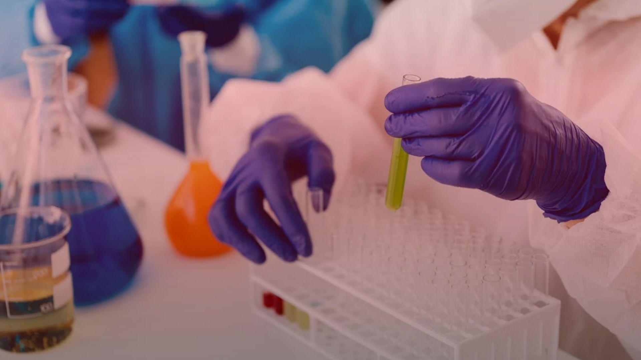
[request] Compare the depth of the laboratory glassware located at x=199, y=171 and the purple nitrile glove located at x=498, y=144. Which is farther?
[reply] the laboratory glassware
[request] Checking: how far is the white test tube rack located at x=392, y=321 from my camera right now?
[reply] ~79.4 centimetres
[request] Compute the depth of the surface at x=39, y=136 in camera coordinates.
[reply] ~90.5 centimetres
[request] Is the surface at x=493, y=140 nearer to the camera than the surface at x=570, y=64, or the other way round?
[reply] the surface at x=493, y=140
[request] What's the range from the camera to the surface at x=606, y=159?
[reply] ~78.6 centimetres
